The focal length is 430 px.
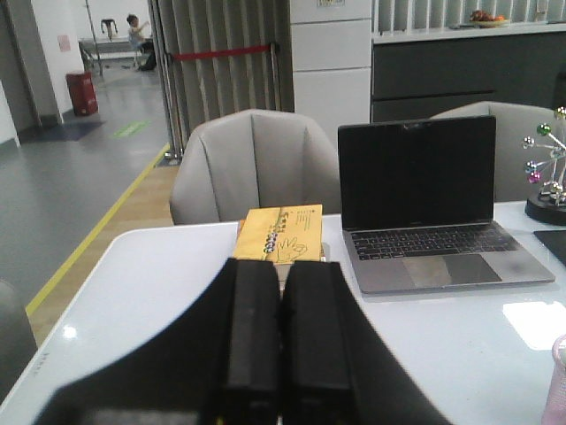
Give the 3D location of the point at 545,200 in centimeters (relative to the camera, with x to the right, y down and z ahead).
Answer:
(52.6, 1.5, 88.0)

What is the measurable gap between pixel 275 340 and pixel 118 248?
865mm

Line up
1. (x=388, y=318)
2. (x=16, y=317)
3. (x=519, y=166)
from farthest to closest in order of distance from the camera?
1. (x=519, y=166)
2. (x=16, y=317)
3. (x=388, y=318)

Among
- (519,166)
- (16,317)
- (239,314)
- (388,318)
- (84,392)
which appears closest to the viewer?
(84,392)

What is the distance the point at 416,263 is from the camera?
0.741 m

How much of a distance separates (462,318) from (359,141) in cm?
36.1

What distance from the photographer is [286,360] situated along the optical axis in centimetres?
8.0

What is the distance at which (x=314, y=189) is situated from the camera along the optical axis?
1177 millimetres

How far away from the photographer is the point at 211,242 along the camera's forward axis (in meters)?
0.873

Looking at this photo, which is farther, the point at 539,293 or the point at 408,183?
the point at 408,183

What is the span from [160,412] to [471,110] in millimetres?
1226

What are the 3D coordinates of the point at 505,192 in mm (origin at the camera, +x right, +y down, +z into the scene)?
(557, -1, 1099)

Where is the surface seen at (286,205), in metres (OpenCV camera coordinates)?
(0.009, 0.037, 1.238)

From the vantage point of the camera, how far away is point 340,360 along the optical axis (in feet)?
0.254

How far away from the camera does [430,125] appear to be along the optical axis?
82.2cm

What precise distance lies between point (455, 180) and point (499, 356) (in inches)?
14.98

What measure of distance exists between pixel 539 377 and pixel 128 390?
23.10 inches

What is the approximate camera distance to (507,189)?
109.8 centimetres

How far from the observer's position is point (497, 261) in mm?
731

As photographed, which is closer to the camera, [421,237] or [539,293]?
[539,293]

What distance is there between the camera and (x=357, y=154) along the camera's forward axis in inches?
32.72

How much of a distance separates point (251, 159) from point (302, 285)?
1.117m

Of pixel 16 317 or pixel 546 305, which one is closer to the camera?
pixel 546 305
